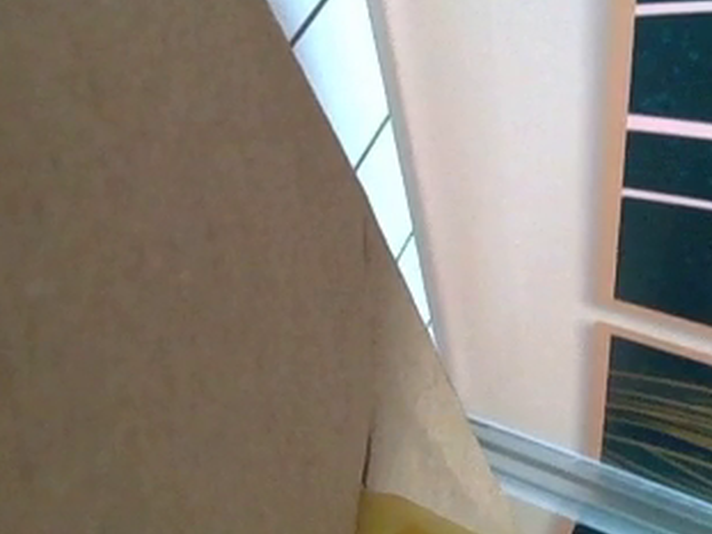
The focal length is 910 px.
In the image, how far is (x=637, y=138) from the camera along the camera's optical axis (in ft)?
1.528

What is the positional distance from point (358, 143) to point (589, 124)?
122mm

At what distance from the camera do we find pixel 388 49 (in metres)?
0.457

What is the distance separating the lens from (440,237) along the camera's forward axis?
1.994 ft

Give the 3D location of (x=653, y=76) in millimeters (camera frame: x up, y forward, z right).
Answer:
(90, 428, 140)

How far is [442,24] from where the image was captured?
451mm

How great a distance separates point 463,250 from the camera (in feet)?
2.023

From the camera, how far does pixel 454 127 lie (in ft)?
1.682

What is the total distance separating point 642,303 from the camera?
0.581 meters

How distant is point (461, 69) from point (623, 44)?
8.7cm

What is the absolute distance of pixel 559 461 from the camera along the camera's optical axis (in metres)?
0.807

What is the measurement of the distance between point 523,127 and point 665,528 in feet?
1.440

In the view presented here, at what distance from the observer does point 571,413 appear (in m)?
0.745

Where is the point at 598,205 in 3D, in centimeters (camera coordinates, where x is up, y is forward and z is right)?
(3.6, 52.2, 13.7)

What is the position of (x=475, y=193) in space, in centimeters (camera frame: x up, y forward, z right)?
(4.5, 55.8, 7.2)
